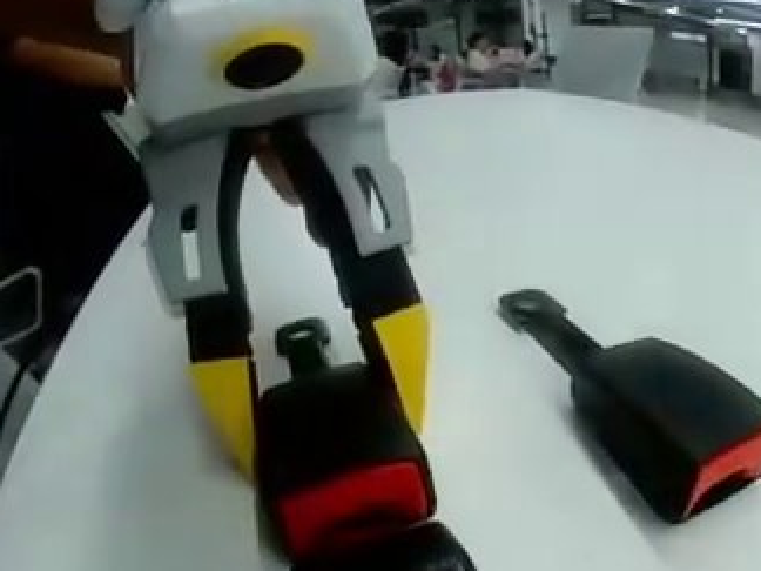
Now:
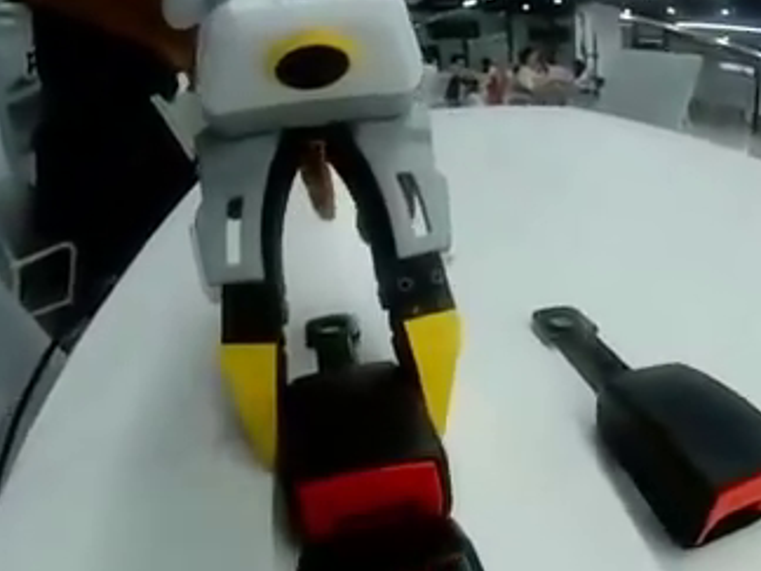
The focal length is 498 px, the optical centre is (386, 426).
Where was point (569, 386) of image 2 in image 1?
[542, 369]
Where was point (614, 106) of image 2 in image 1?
[566, 84]
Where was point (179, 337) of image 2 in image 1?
[149, 354]
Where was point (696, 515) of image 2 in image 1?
[680, 490]
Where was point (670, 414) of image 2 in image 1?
[647, 392]
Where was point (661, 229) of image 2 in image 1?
[622, 203]
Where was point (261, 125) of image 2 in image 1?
[208, 128]
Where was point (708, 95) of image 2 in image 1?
[660, 65]
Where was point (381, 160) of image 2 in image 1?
[335, 156]
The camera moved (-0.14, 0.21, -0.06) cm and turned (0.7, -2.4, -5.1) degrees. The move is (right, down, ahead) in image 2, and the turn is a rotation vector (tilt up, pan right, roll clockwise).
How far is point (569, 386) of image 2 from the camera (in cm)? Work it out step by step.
Same point in image 1: (542, 369)
Lens distortion: too large to triangulate
Estimated depth ≈ 21.0 cm
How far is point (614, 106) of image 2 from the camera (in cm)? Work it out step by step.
Same point in image 1: (566, 84)
Lens distortion: too large to triangulate
Estimated depth ≈ 124.9 cm
